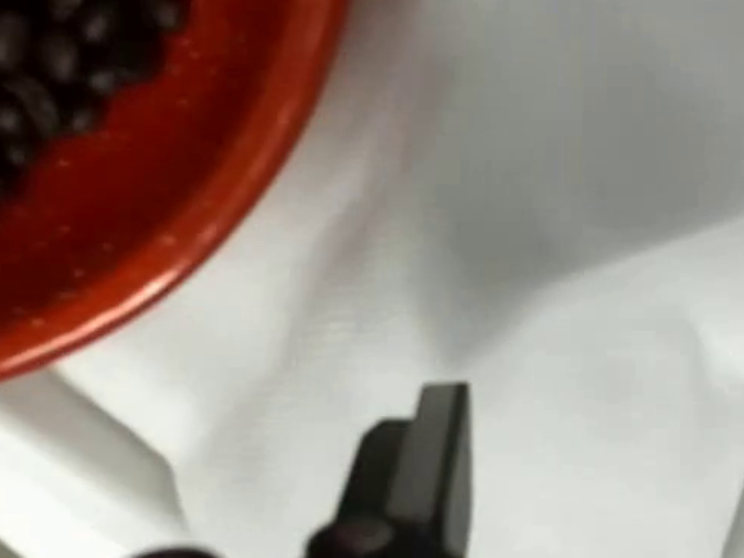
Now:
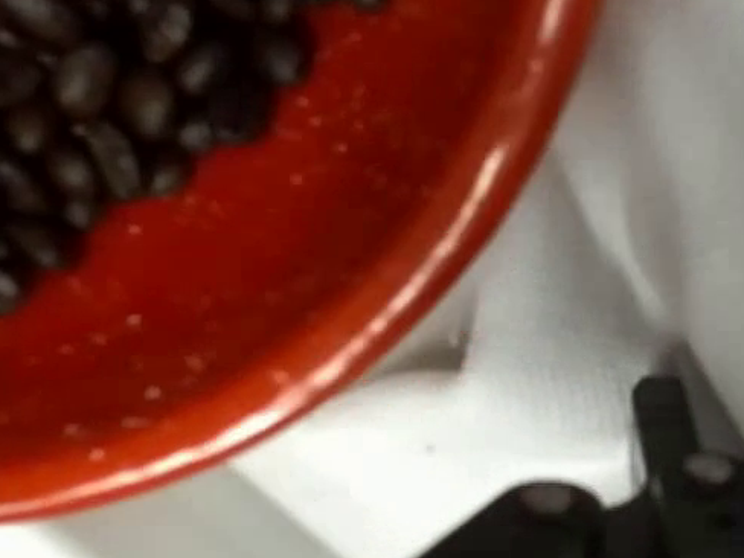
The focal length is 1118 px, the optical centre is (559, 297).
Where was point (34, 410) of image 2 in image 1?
out of view
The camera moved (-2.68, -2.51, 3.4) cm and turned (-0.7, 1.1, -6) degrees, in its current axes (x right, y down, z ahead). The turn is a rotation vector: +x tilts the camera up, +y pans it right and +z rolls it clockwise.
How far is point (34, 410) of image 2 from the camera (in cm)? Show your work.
Match in image 1: out of view, so can't triangulate
Depth ≈ 14.3 cm
